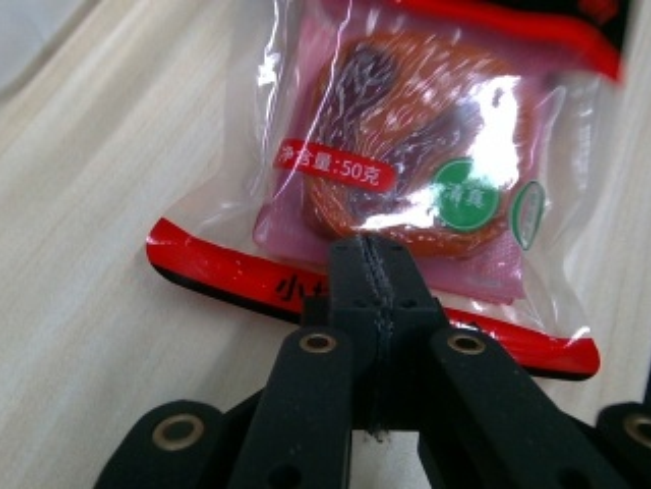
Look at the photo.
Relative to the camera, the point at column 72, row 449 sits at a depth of 4 inches.
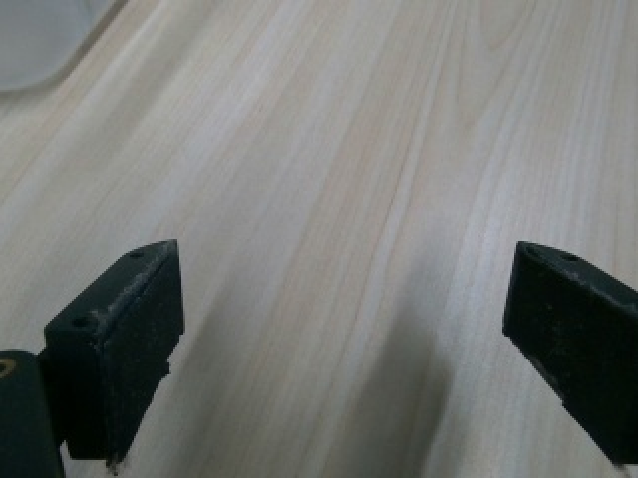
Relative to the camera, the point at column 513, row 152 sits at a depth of 6 inches.
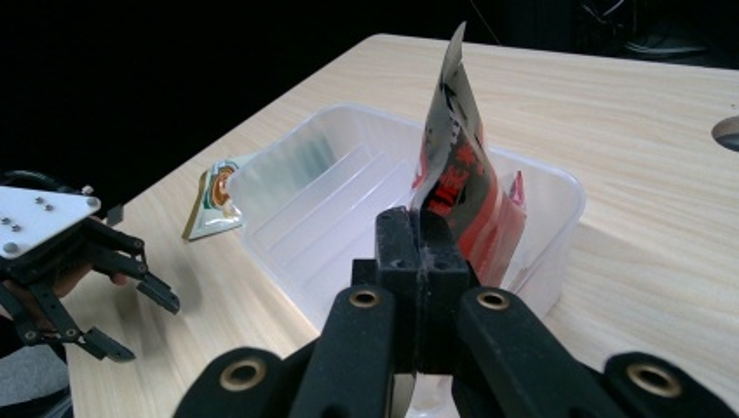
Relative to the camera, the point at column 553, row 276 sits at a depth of 8 inches.
